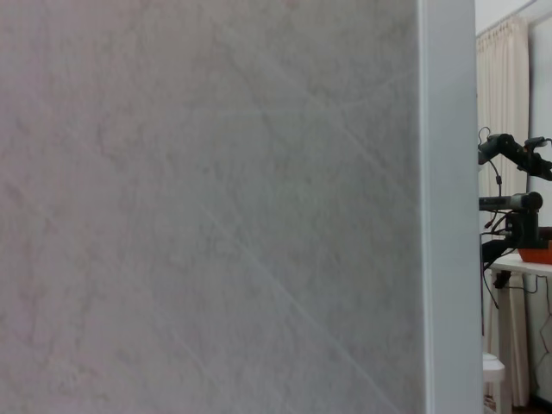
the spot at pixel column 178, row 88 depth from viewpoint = 493 mm
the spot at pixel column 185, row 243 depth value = 492 mm
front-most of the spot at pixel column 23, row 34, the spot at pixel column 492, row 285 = the spot at pixel column 23, row 34
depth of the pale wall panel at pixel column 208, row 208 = 496 mm
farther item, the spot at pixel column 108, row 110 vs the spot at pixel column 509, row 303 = the spot at pixel column 509, row 303
